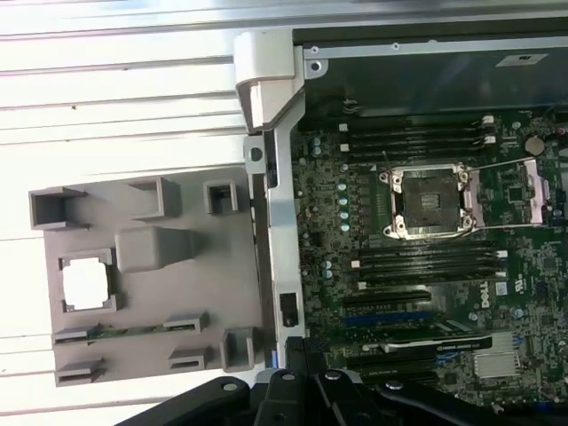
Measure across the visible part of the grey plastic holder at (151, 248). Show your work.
Physical span ≈ 2.8 cm
Edges: (153, 227), (156, 270)
Span in the image = √((156 - 153)² + (270 - 227)²) = 43 px
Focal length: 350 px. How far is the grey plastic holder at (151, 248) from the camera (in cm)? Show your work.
Distance = focal length · physical span / span in the image = 350 · 2.8 / 43 = 22.8 cm
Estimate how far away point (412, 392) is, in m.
0.10
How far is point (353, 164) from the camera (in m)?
0.36
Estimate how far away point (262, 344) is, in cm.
36.1
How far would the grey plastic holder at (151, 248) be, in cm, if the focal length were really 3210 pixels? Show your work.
Distance = focal length · physical span / span in the image = 3210 · 2.8 / 43 = 209.0 cm
